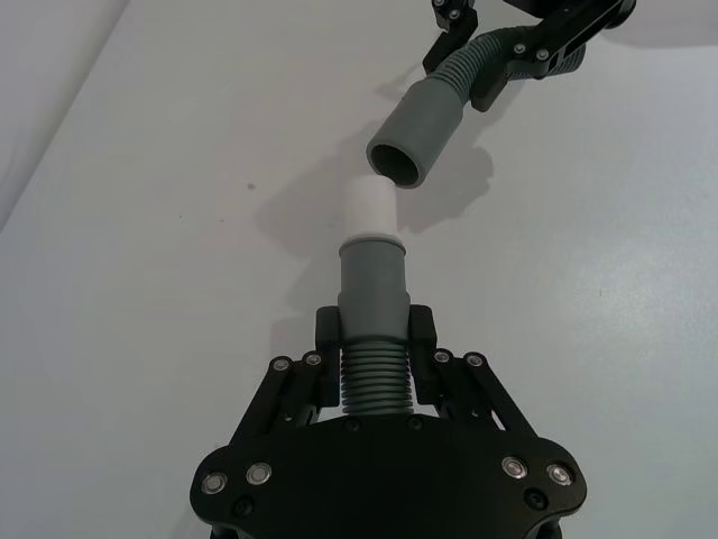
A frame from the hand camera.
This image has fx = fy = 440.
- depth of point 606,126: 11 inches
- distance from camera to point 275,459: 4 inches
- measured distance point 139,189 to point 205,65: 4 inches
- closer to camera (point 139,189 vs point 175,305): point 175,305
- point 697,421 depth: 7 inches
